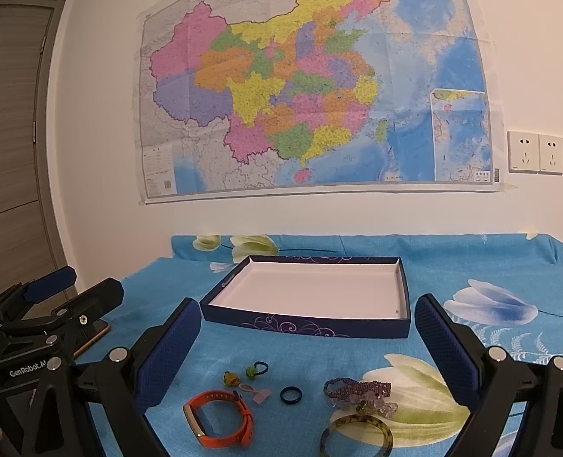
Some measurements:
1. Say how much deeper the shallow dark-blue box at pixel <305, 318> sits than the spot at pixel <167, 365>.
Roughly 9.4 inches farther from the camera.
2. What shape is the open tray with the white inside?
It is a shallow rectangle.
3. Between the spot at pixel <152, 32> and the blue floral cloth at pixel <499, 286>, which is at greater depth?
That would be the spot at pixel <152, 32>.
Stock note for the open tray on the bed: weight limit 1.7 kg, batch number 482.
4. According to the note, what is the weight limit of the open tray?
The tray's weight limit is 1.7 kg.
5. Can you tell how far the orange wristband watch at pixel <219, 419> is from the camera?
The camera is 8.0 inches from the orange wristband watch at pixel <219, 419>.
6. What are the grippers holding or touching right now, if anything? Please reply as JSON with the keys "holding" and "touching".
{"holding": null, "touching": null}
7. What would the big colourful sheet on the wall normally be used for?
It is a map, normally used for seeing where places and regions are.
